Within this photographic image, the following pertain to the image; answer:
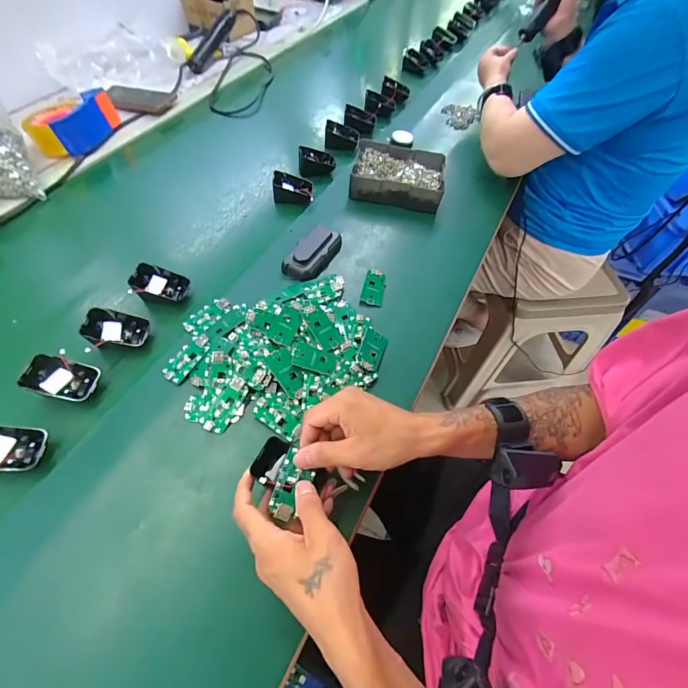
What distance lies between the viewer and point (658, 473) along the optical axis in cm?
24.0

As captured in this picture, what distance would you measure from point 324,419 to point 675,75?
66.5 cm

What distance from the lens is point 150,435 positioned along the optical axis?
40.4 centimetres

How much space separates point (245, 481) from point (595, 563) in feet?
0.90

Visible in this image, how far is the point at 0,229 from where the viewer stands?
1.981 feet

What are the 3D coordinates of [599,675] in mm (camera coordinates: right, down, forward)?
(152, 197, 221)

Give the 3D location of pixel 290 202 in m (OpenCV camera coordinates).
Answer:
(-0.091, -0.242, 0.632)

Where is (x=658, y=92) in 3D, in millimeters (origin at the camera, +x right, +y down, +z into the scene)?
(445, -355, 524)

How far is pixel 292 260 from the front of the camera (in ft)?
1.74

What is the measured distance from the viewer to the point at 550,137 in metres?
0.62

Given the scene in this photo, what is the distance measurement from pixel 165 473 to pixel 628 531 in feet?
1.30

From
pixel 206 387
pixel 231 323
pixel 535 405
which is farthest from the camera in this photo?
pixel 231 323

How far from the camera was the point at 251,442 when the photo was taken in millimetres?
411

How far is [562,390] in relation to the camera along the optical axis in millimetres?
396

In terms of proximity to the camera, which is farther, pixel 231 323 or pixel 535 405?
pixel 231 323

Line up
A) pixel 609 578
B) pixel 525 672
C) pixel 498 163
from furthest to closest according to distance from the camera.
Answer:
pixel 498 163 → pixel 525 672 → pixel 609 578

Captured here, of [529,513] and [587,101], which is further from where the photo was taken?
[587,101]

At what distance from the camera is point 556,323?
921 millimetres

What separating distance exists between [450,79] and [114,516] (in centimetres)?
117.3

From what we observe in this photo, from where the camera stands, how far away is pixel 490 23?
1185mm

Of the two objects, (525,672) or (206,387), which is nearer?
(525,672)

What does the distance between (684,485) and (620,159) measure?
63.0cm

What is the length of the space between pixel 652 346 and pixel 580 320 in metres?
0.67
